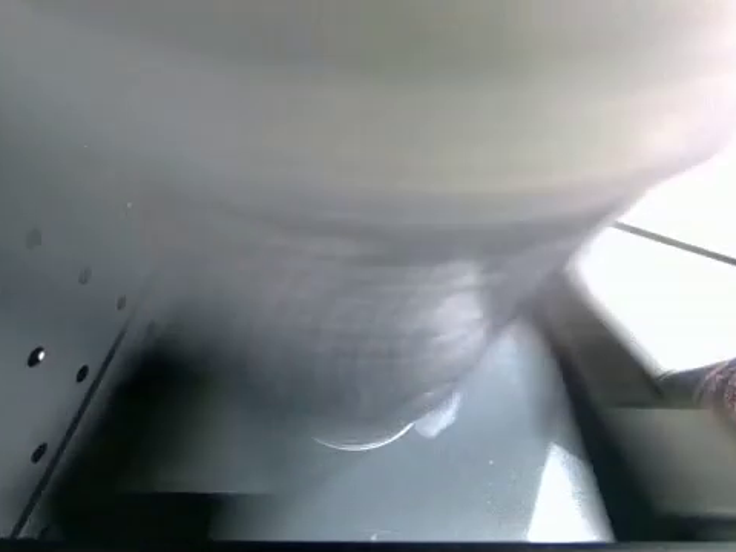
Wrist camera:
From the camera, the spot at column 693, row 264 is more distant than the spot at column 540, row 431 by 36 mm.
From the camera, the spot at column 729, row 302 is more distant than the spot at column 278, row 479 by 44 mm.
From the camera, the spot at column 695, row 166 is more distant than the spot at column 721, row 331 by 36 mm.
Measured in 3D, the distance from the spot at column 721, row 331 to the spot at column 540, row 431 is 98 mm.
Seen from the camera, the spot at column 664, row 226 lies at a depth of 256 mm.
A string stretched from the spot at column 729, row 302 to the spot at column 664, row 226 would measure 45 mm.
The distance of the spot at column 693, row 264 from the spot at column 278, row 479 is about 215 mm.
